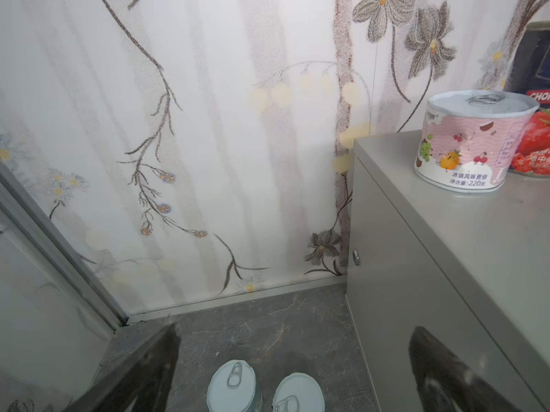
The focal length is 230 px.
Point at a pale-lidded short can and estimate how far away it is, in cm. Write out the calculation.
Pixel: (234, 389)
Edge pixels: (208, 385), (259, 385)
Span in pixels = 259 − 208 = 51 px
True span ≈ 7.9 cm
Depth = focal length × true span ÷ span in pixels = 230 × 7.9 ÷ 51 = 35.6 cm
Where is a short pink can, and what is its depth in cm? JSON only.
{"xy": [475, 122], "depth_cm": 17.0}
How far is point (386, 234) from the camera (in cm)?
25.5
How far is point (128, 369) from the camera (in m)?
0.072
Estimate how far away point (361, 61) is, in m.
0.368
